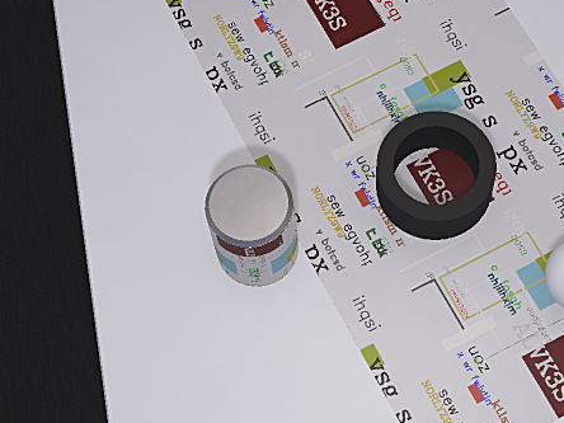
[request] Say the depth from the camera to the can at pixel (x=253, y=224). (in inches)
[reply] 44.8 inches
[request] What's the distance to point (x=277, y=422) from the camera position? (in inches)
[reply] 46.8 inches
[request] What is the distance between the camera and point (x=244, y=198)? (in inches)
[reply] 45.1 inches
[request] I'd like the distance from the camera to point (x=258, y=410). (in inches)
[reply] 47.0 inches
